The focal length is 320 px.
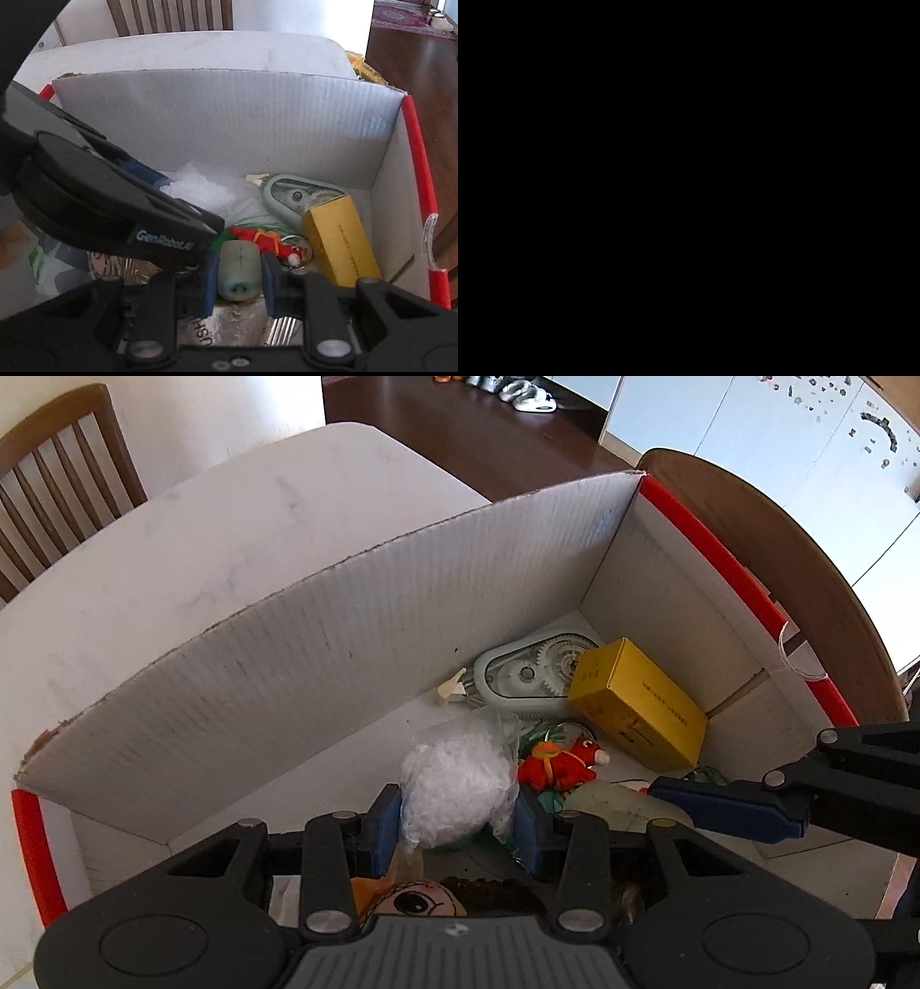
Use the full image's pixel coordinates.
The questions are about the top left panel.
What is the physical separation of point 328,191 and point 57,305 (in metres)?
0.230

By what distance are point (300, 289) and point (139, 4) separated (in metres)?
1.182

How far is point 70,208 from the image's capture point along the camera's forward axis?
84mm

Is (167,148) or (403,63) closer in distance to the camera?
(167,148)

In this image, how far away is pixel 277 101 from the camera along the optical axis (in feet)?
0.731

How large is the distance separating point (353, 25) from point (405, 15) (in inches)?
60.85

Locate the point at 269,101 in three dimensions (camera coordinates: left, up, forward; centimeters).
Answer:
(-2.9, 6.1, 22.4)

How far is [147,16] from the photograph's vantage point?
3.394 feet

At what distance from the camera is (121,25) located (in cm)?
102.0

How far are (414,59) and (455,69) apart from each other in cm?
31.6

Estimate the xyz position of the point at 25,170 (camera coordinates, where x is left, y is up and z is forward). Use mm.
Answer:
(60, 4, 79)

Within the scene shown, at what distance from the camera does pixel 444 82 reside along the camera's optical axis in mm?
1533

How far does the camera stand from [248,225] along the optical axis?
0.802 ft

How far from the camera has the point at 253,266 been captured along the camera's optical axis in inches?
5.23

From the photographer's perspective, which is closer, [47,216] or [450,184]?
[47,216]

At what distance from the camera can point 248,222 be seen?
0.810 ft

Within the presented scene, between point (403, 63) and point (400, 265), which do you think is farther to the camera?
point (403, 63)
